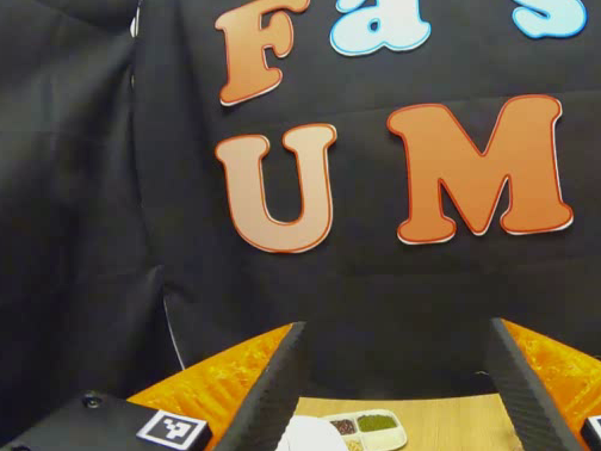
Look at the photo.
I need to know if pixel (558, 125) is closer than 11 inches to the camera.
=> no
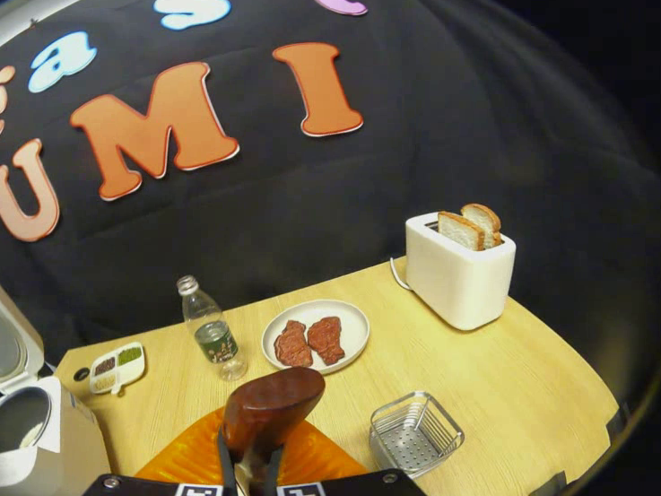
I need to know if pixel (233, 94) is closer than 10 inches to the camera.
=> no
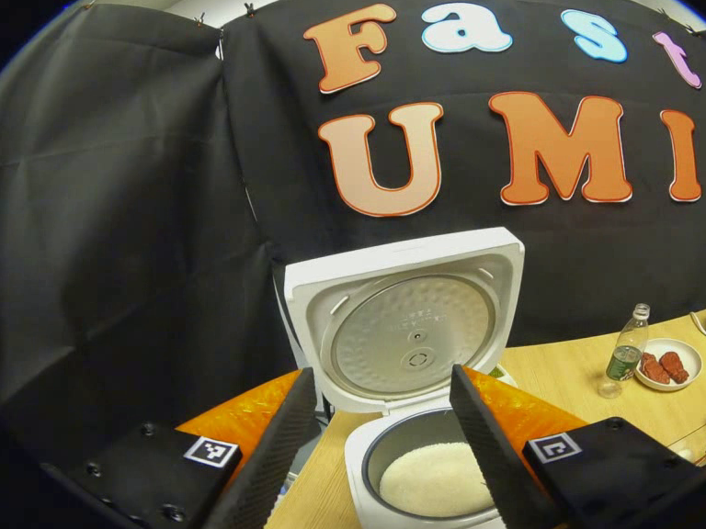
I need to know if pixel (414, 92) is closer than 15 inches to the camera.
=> no
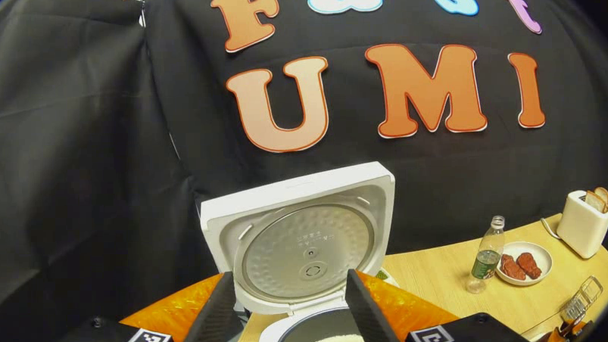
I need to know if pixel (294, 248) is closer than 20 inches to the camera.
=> yes
